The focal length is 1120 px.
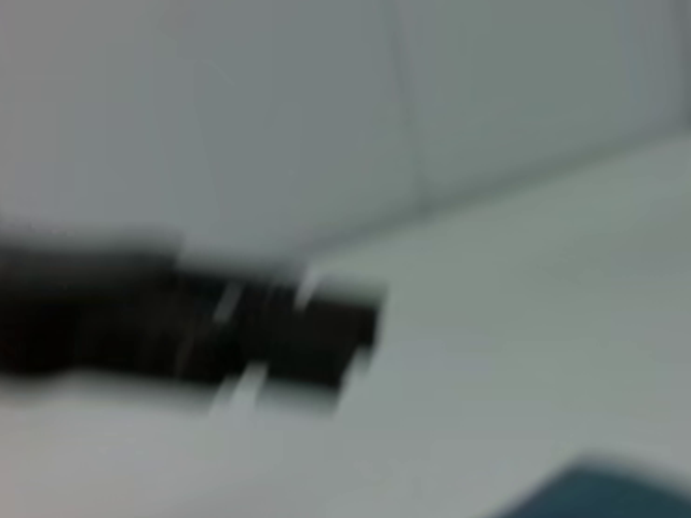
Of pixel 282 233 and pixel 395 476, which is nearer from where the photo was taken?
pixel 395 476

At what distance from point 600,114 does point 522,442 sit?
2.349ft

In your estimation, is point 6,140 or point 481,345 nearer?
point 481,345

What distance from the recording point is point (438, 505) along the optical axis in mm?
435

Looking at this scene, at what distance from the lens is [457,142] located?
3.366ft

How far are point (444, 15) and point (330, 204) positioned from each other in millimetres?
208

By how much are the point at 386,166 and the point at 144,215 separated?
0.756 ft

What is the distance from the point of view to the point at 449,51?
39.88 inches

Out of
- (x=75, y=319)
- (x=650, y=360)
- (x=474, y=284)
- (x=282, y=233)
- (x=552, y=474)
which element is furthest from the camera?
(x=282, y=233)

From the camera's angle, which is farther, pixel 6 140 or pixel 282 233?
pixel 282 233

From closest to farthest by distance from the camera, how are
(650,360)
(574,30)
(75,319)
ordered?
(75,319) < (650,360) < (574,30)

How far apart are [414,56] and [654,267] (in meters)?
0.360

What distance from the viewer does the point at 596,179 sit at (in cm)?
102.9

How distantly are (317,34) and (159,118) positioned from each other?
16.1 cm

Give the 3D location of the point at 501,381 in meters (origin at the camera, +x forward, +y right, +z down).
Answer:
(0.559, 0.077, 0.060)

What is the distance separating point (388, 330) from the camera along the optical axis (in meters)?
0.677

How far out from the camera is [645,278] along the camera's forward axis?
69.2 cm

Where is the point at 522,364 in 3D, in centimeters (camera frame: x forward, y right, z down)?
(57.9, 9.1, 5.4)

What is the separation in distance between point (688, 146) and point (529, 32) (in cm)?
19.8

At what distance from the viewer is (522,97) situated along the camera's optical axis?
106.9 centimetres

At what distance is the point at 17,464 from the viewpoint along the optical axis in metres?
0.569

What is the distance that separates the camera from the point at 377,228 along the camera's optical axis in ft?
3.214

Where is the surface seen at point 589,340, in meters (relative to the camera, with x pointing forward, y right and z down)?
(0.596, 0.129, 0.043)
